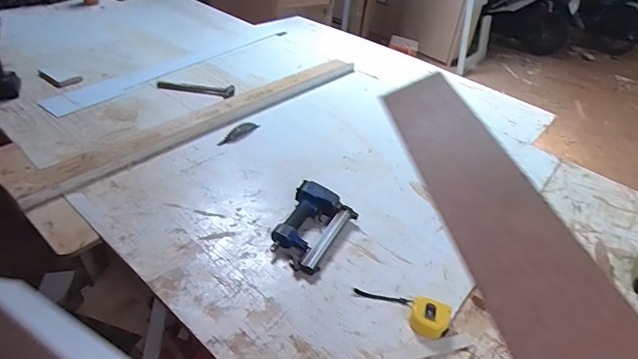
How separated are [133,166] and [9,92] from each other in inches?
38.32

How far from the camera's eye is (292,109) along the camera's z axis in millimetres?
1443

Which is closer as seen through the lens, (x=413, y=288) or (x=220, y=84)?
(x=413, y=288)

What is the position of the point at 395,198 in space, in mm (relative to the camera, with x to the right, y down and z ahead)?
(215, 54, 1123)

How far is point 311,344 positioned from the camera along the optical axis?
762 mm

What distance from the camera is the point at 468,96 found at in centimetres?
161.4

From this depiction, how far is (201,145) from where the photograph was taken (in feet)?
4.007

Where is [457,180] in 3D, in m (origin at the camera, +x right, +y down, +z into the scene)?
(0.158, 0.001, 0.460)

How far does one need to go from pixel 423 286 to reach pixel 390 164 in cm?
45.2

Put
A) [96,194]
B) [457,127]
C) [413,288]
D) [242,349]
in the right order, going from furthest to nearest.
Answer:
[96,194] → [413,288] → [242,349] → [457,127]

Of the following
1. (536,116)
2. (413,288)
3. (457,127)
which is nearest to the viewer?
(457,127)

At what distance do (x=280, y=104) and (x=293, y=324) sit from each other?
34.47 inches

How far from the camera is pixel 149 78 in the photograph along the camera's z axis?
5.115 ft

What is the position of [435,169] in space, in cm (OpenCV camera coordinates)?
(14.2, -1.2, 48.8)

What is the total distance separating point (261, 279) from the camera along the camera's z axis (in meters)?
0.870

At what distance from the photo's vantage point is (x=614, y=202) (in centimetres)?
121.0

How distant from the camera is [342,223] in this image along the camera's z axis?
0.995m

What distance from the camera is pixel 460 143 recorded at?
490mm

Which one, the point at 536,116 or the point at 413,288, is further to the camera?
the point at 536,116

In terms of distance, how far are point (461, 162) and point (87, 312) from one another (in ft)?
5.717

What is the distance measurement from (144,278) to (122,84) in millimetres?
984

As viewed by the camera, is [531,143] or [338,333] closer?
[338,333]

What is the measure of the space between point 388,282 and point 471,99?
1013 mm
